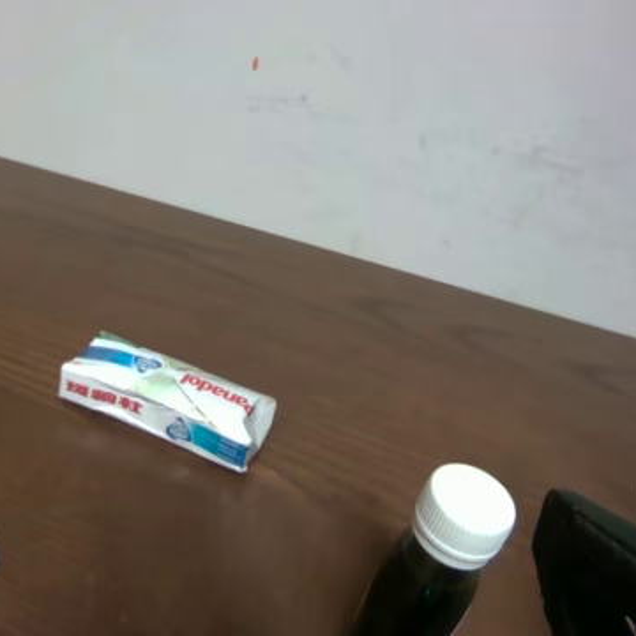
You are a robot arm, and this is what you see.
To drop the white cap at [463, 511] out of the shot soonest, which way should the camera pan, right or left?
Left

If you stood in front of the camera looking at it, would the bottle at [424, 583] be on your left?
Yes

To retreat from the bottle at [424, 583], should a gripper at the image's centre head left or right in the picture?
Left

